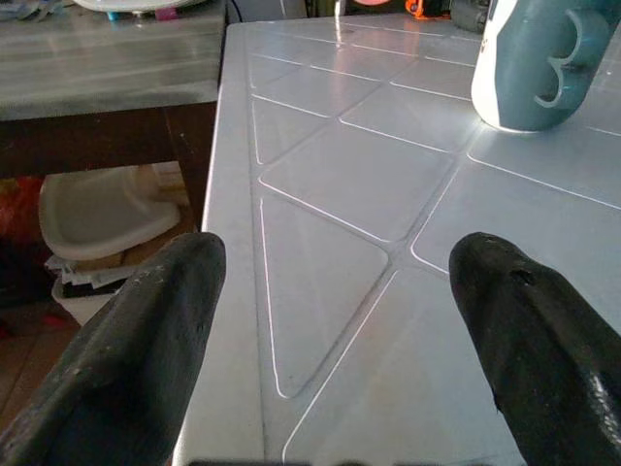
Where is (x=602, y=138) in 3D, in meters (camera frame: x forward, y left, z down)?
(0.274, -0.202, -0.065)

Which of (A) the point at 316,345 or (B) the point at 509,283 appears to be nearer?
(B) the point at 509,283

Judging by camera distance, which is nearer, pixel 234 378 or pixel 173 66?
pixel 234 378

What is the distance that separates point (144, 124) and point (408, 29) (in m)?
0.39

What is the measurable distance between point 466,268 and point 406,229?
104 mm

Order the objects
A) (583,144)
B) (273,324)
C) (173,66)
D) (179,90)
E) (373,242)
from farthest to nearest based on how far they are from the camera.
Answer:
(173,66), (179,90), (583,144), (373,242), (273,324)

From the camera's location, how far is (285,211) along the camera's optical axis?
0.703 ft

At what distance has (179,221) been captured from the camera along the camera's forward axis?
3.041 feet

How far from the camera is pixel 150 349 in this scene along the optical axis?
0.200 feet

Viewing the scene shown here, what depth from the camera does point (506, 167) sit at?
9.63 inches

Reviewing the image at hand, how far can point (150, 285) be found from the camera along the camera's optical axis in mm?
71

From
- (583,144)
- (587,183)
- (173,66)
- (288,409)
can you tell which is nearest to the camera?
(288,409)

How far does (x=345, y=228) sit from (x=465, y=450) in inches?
4.42

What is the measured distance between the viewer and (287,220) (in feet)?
0.68

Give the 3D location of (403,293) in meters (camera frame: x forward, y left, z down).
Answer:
(0.161, -0.037, 0.025)

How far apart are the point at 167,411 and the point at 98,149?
1.497ft

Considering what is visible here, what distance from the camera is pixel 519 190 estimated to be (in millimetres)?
223

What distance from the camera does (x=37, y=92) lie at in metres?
0.40

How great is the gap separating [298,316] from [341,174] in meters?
0.12

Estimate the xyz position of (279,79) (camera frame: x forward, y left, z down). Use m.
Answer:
(0.405, 0.035, -0.157)

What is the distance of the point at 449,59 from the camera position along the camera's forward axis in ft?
1.44

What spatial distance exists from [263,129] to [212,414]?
8.91 inches
